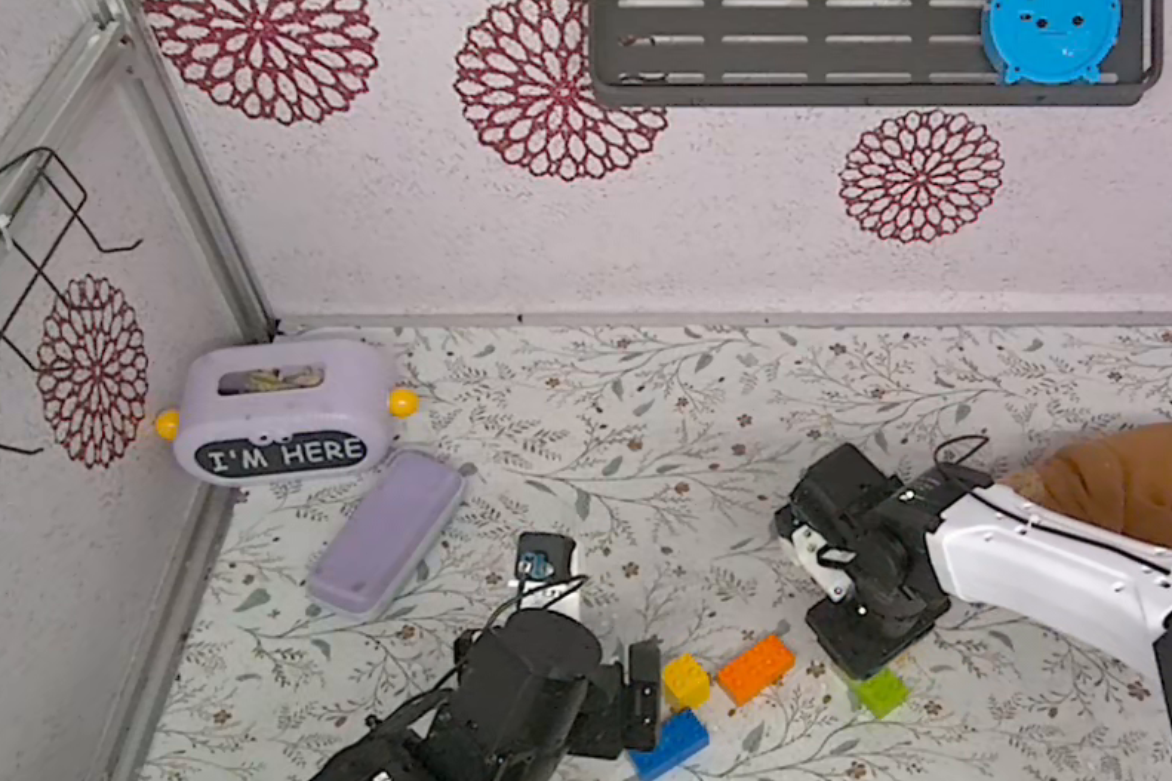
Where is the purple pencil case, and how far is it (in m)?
(374, 552), 1.011 m
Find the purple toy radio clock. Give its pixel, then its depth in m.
(303, 408), 1.040 m
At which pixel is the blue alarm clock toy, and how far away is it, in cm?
(1051, 5), 90.4 cm
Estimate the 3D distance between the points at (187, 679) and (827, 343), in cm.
70.9
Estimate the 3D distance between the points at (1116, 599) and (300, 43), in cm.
86.6
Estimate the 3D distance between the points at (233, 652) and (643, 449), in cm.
42.3
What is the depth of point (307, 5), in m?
0.99
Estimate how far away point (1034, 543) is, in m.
0.63
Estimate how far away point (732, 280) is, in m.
1.25
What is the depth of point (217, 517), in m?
1.11
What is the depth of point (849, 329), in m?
1.24
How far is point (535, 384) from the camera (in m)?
1.19
